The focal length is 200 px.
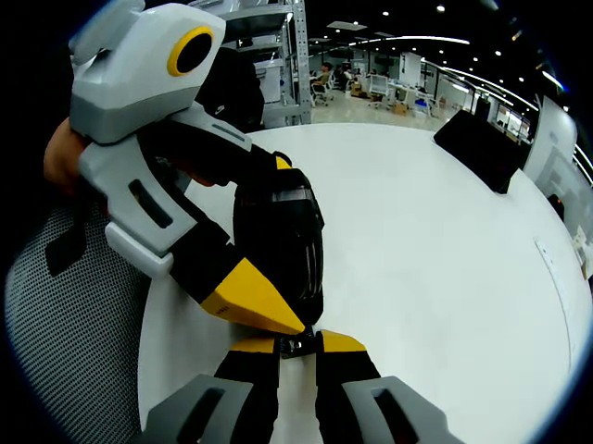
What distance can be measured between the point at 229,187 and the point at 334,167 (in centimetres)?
15.5

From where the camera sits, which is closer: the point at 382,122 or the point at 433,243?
the point at 433,243

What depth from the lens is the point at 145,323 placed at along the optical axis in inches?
5.21

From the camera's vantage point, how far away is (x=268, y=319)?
0.09 m

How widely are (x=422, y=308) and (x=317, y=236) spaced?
119mm

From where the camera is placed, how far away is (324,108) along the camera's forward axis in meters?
2.87

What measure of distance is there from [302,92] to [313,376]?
1005 mm

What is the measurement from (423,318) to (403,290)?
3.1cm

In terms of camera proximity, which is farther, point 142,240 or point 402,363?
point 402,363

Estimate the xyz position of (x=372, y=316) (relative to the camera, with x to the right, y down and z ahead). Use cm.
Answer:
(5.7, 6.3, 13.2)

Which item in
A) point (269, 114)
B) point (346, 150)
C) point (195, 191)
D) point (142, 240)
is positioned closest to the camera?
point (142, 240)

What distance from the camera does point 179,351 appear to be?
118mm

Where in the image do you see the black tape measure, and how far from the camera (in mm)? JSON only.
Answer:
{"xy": [283, 236], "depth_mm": 87}

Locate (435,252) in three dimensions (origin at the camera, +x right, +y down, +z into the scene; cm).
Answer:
(13.8, 1.9, 16.1)

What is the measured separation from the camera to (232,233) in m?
0.21

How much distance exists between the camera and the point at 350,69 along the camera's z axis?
11.191 ft

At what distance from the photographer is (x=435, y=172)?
253mm

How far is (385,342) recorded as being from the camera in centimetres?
11.7
